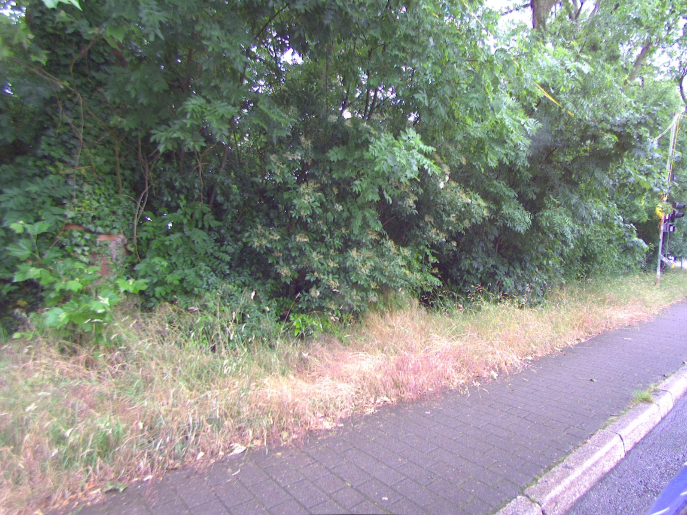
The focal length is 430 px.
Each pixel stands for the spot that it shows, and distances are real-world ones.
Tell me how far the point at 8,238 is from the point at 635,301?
1111 cm

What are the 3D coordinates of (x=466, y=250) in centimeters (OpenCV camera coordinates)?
(222, -11, 756)

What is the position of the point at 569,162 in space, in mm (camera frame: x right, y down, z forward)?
(4190, -1694, 7727)

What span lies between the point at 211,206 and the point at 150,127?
982mm

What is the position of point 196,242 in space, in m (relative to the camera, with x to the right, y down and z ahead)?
(-1.67, -0.16, 4.90)

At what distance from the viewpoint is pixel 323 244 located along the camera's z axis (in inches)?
192

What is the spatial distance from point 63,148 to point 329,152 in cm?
241

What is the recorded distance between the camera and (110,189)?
413cm

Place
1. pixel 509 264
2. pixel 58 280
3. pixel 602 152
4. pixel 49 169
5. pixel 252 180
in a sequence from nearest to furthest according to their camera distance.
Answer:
pixel 58 280 → pixel 49 169 → pixel 252 180 → pixel 602 152 → pixel 509 264

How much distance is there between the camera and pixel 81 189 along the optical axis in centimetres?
396

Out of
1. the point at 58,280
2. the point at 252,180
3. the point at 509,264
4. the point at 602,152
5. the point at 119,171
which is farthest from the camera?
the point at 509,264

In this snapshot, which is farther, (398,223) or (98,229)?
(398,223)

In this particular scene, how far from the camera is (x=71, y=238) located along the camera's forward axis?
3.87 m

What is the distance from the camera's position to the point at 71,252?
3.89 meters

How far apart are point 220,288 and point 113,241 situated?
3.53ft

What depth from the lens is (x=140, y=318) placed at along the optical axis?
403cm

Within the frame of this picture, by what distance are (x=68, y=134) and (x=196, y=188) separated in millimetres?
1154

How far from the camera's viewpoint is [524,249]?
896 centimetres

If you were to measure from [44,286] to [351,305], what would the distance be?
9.91ft

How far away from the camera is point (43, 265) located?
3474 millimetres

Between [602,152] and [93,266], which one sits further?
[602,152]

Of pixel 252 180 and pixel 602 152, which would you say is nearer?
pixel 252 180

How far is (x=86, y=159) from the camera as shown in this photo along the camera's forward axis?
3.96 metres
